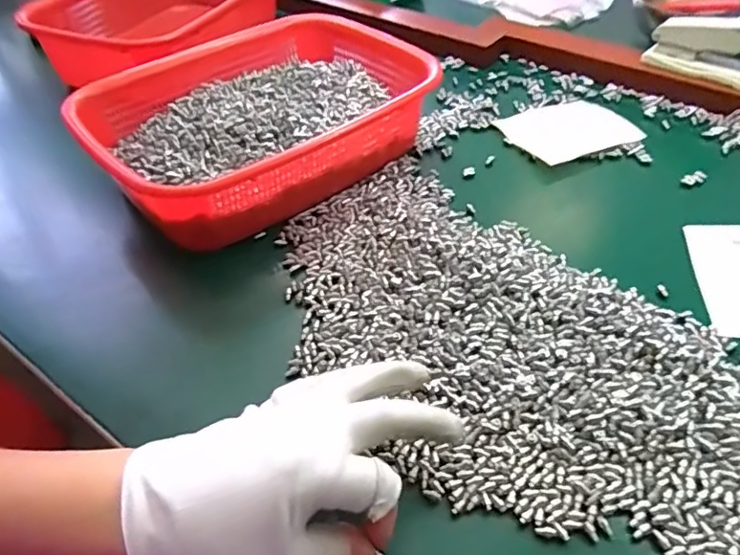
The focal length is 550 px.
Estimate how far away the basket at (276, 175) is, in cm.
48.8
